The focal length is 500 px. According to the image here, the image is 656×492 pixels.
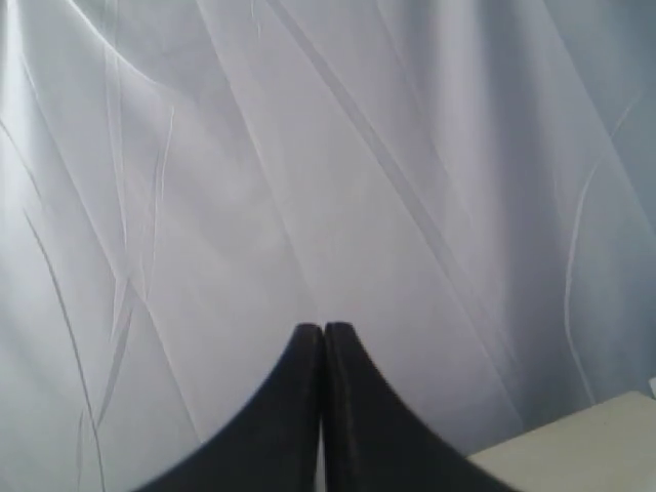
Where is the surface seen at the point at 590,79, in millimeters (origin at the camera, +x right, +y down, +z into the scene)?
(410, -224, 791)

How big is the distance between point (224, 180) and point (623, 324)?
26.19 inches

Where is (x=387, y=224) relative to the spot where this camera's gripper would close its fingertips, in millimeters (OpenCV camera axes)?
(98, -30, 681)

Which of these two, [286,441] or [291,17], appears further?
[291,17]

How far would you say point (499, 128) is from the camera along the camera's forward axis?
0.796m

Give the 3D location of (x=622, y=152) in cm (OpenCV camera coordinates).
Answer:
(46.0, -11.2, 79.3)

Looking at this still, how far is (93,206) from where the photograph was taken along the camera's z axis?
819mm

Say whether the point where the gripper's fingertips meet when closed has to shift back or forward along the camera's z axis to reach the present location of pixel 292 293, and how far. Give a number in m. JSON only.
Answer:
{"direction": "forward", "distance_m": 0.684}

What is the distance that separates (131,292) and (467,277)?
21.11 inches

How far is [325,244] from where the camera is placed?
80.3cm

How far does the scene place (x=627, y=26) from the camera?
2.578ft

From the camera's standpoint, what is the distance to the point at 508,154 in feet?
2.612

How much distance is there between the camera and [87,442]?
81.1cm

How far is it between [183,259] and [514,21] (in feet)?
2.098

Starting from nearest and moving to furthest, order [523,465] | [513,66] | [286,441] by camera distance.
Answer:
[286,441] < [523,465] < [513,66]

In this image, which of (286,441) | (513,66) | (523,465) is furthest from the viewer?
(513,66)

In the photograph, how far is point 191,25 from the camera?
0.817 m

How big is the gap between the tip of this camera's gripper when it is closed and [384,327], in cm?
69.8

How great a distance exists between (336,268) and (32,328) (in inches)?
19.63

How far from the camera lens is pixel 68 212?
821mm

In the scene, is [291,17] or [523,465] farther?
[291,17]

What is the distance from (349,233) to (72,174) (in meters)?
0.457

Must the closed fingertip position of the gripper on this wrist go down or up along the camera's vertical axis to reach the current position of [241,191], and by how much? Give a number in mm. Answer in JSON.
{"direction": "up", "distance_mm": 85}

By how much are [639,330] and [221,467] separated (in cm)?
89.5

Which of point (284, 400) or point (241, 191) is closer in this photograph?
point (284, 400)

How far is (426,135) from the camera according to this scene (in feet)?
2.622

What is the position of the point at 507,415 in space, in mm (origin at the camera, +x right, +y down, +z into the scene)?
(283, 299, 794)
